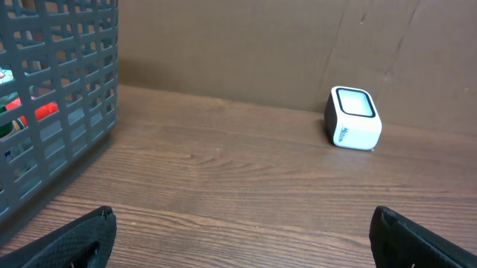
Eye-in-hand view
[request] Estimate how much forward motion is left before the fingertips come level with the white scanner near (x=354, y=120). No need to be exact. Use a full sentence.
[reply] In the gripper's forward direction, the gap from the tips to the white scanner near (x=354, y=120) measures 36 centimeters.
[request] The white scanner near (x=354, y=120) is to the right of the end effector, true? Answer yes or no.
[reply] Yes.
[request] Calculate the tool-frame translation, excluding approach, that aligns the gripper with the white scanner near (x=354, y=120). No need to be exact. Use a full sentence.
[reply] To line the gripper up with the white scanner near (x=354, y=120) in its own frame, it should move 22 centimeters right and 11 centimeters down.
